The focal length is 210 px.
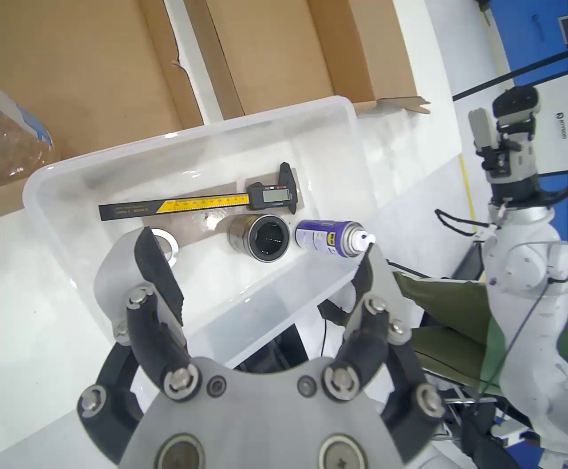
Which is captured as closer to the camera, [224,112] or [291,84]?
[224,112]

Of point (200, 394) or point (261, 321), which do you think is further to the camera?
point (261, 321)

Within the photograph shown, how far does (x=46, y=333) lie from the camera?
19.6 cm

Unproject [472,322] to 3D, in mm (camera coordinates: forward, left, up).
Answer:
(715, -732, -307)

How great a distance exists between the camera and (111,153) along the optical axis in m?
0.136

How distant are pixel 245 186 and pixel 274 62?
0.608 ft

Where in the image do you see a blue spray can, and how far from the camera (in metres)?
(326, 237), 0.259 metres

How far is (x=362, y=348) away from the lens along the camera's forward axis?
0.235 ft

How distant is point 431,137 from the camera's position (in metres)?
0.496

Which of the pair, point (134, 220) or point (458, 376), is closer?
point (134, 220)

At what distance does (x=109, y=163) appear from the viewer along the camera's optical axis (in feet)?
0.464

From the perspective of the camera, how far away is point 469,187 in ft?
7.484

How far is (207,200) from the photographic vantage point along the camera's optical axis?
0.827 feet

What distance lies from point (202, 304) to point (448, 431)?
325.2cm

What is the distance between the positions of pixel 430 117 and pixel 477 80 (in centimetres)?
358.5

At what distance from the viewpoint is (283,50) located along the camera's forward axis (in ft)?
0.981

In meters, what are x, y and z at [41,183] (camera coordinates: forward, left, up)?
(0.120, 0.140, 0.033)

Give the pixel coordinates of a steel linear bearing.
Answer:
(259, 235)

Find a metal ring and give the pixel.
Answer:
[166, 242]

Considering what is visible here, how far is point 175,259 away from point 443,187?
2.522 metres

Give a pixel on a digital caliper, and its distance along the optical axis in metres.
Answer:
(199, 202), 0.248 metres
